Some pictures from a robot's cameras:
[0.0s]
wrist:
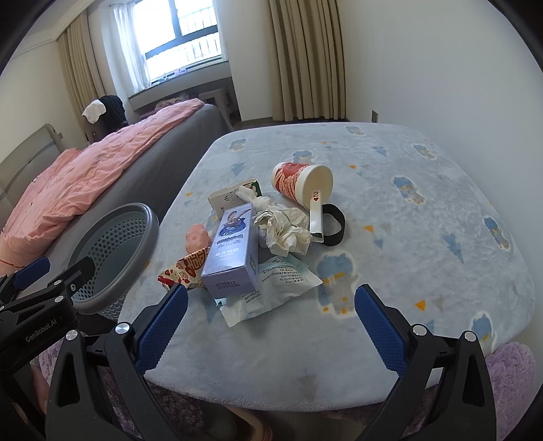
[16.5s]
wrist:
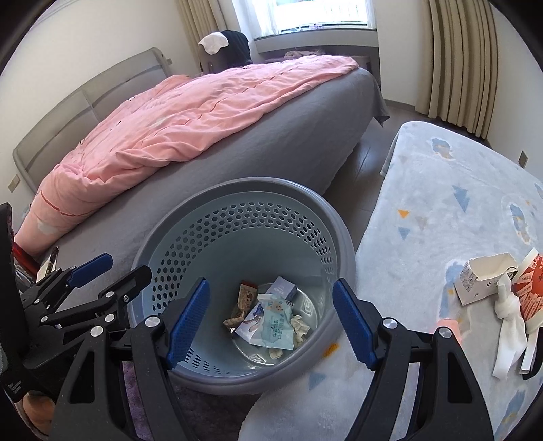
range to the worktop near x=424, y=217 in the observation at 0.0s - 270 mm.
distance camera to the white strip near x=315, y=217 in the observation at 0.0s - 255 mm.
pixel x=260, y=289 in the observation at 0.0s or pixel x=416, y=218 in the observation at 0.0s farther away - Pixel x=416, y=218 in the observation at 0.0s.
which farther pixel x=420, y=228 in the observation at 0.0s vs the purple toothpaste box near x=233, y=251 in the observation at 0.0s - Pixel x=420, y=228 in the observation at 0.0s.
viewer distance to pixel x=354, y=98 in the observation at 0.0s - 1377 mm.
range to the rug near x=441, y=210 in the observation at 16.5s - 202 mm.
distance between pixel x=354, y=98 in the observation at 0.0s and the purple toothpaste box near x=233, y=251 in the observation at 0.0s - 1756 mm.
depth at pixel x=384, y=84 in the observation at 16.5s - 1332 mm.
